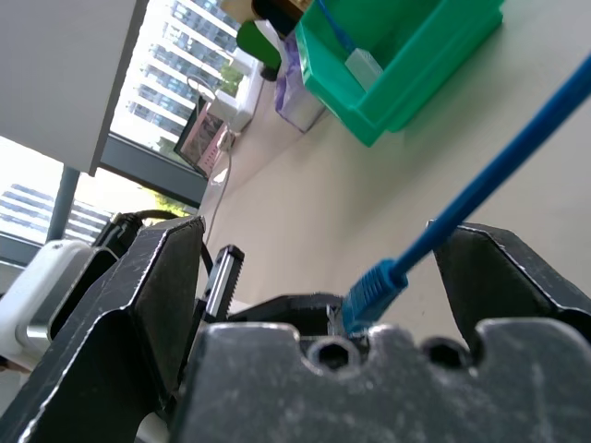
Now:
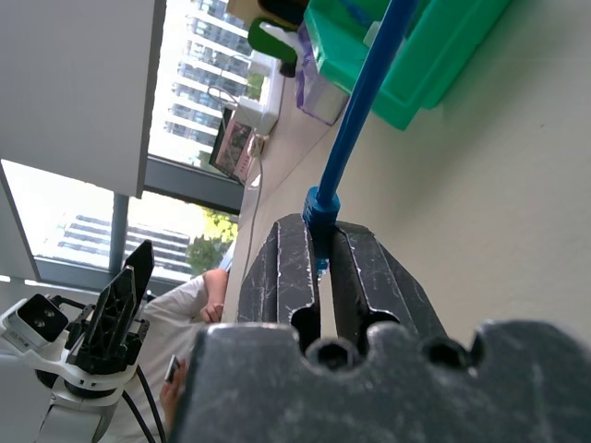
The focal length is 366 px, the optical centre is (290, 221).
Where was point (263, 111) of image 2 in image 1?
[239, 108]
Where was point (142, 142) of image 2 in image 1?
[105, 118]
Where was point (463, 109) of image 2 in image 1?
[421, 137]
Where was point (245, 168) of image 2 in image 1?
[210, 160]
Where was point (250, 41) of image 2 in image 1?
[239, 40]
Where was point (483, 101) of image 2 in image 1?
[437, 134]
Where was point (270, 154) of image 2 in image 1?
[239, 151]
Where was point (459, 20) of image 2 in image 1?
[427, 63]
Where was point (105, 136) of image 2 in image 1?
[67, 105]
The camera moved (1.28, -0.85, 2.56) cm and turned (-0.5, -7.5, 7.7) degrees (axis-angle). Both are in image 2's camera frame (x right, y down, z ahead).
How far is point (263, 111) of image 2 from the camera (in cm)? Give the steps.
In image 1: (239, 108)
Lens distortion: small
Corrected for the turn = (239, 108) rotated by (0.5, 7.5, -7.7) degrees = (272, 110)
Parallax in x = 272 - 263 = 9 px, too small to triangulate
Depth by eye ≈ 67.2 cm
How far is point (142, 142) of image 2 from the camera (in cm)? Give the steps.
In image 1: (105, 118)
Lens distortion: small
Corrected for the turn = (105, 118) rotated by (0.5, 7.5, -7.7) degrees = (150, 142)
Parallax in x = 150 - 142 = 8 px, too small to triangulate
Depth by eye ≈ 101.8 cm
